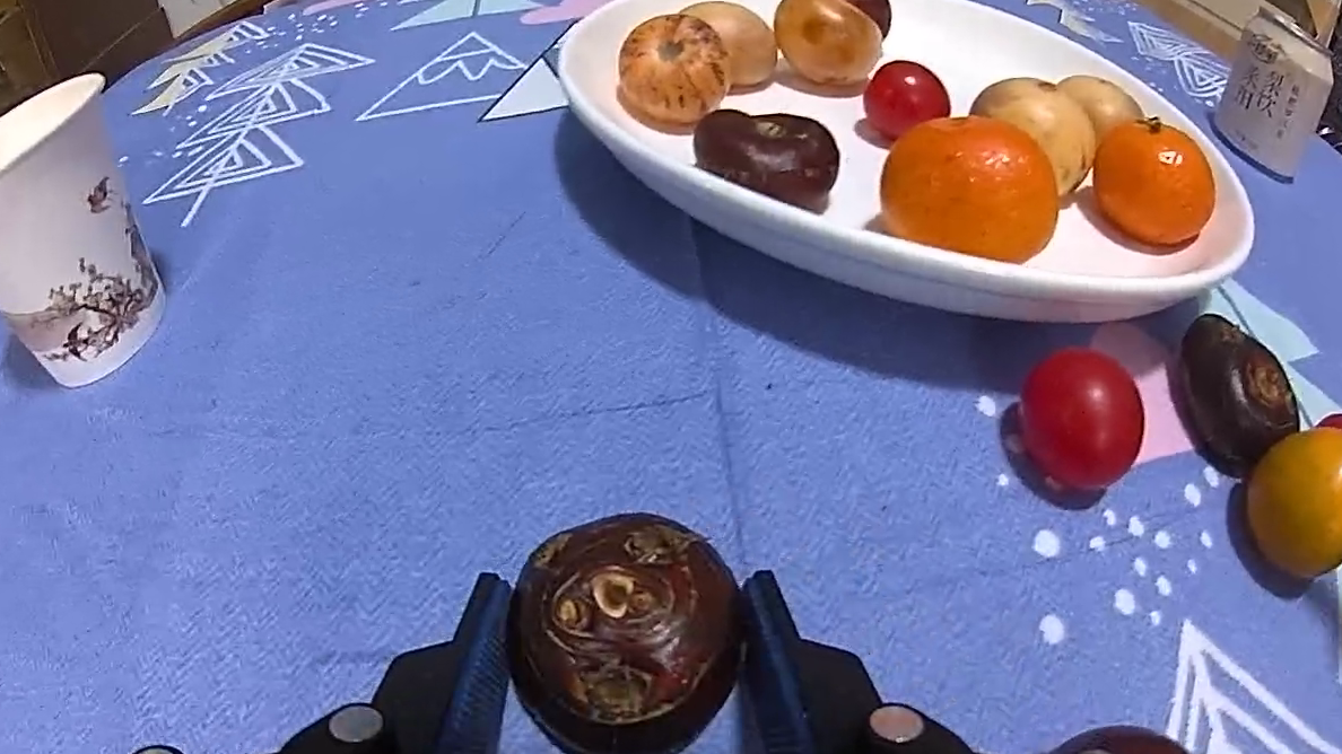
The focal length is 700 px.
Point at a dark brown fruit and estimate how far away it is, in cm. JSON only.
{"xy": [624, 659], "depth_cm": 10.0}
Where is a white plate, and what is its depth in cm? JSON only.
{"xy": [925, 18], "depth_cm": 27.8}
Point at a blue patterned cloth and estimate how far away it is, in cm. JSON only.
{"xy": [436, 339], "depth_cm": 17.7}
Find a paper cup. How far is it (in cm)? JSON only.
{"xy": [78, 313], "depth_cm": 16.1}
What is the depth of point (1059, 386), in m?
0.13
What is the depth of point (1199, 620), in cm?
11.3
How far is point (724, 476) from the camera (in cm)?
14.6
